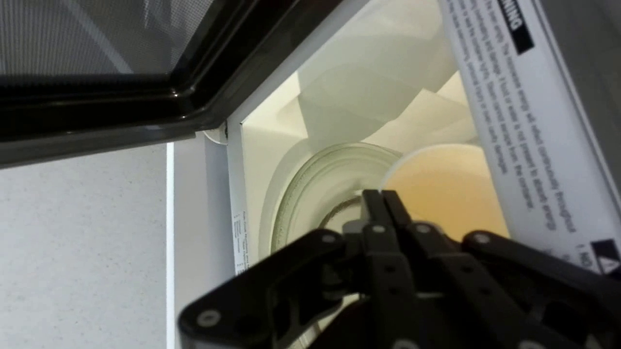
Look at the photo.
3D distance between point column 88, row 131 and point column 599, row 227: 11 inches
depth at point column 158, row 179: 32 inches
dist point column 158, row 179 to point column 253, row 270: 31 inches
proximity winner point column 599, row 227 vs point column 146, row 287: point column 599, row 227
